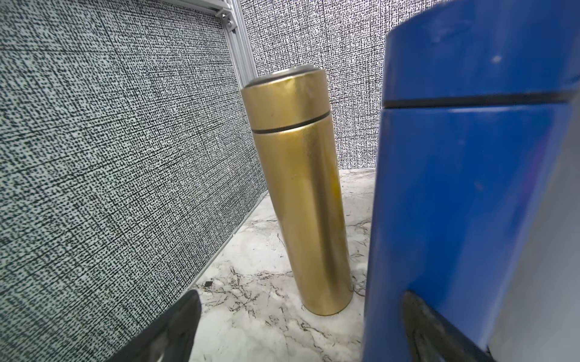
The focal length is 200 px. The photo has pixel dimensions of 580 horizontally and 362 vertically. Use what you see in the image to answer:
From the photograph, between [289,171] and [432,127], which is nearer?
[432,127]

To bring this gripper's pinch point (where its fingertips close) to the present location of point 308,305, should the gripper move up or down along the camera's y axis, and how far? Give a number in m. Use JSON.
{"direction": "down", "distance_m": 0.070}

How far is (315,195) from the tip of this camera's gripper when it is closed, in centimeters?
7.7

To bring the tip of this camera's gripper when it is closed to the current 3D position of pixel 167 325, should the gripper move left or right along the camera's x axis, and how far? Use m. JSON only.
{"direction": "left", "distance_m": 0.046}

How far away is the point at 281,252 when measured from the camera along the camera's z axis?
1.005ft

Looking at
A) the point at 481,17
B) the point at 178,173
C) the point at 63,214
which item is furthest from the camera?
the point at 178,173

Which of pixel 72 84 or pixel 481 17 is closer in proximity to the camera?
pixel 481 17

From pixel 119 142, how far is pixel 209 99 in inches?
7.80

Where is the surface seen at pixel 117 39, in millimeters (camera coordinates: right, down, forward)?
(-245, -187, 276)

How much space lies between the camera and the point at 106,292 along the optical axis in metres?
0.256

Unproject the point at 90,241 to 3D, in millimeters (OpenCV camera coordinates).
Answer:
(-249, 64, 243)

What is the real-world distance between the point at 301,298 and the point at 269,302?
4.3 cm

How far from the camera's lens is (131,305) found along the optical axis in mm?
281

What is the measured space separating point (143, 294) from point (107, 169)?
0.573ft

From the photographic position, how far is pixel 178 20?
36.2cm

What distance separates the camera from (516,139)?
0.198ft

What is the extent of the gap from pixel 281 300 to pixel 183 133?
315 mm

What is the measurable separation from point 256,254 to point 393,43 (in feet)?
0.987

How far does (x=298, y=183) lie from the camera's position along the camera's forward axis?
0.151 meters

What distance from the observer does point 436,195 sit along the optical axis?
7.3 cm

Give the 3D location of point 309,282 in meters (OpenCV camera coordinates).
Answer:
(0.013, 0.089, 0.197)

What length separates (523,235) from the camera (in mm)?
75

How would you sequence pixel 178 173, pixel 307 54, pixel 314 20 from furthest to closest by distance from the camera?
pixel 307 54, pixel 314 20, pixel 178 173

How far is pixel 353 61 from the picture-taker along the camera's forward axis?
446 mm

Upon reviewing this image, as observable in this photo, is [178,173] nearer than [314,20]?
Yes

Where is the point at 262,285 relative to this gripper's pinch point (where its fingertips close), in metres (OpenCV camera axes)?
(-0.045, 0.073, 0.170)

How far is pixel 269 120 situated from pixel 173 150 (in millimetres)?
291
